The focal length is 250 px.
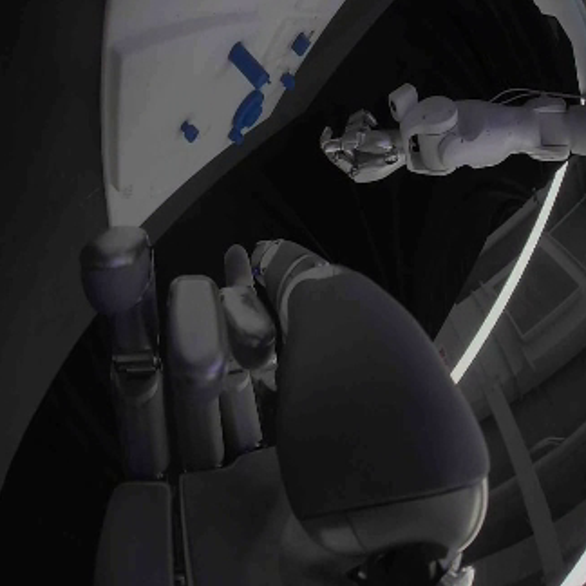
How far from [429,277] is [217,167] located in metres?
1.167

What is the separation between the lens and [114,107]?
105 mm

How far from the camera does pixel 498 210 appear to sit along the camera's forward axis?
1.119m

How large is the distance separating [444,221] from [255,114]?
1095mm

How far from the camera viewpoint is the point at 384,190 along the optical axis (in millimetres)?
939

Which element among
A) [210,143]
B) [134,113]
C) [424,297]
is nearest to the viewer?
[134,113]

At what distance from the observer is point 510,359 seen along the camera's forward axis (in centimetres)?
174.1

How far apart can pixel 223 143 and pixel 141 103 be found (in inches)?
9.98

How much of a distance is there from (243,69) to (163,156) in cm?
9.6

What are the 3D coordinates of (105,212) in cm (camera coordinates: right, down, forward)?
(-17.5, -6.1, 18.5)

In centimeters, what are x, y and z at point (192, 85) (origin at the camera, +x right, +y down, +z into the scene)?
(-8.0, -13.1, 15.8)

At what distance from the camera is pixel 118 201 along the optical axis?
0.610 ft

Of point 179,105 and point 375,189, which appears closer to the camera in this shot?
point 179,105

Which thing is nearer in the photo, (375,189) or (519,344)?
(375,189)

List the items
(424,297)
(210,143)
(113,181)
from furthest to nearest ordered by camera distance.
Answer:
(424,297) → (210,143) → (113,181)

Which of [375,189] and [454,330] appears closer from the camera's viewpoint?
[375,189]

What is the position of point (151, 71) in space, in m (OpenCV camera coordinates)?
(-0.085, -0.105, 0.108)

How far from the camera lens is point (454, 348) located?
8.136ft

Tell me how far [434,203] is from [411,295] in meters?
0.410

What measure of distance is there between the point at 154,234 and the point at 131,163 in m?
0.221

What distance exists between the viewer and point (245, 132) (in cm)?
42.5

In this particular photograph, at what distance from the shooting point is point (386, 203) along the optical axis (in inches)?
37.94

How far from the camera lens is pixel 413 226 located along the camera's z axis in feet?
3.385
